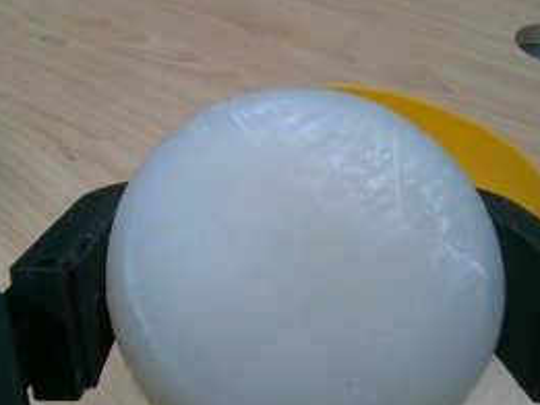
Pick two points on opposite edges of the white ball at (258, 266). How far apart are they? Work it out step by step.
Physical span ≈ 6.4 cm
Edge pixels: (108, 266), (501, 266)
Span in pixels = 501 - 108 = 393 px
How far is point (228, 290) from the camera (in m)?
0.07
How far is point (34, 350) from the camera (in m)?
0.07
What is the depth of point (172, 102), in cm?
29.6
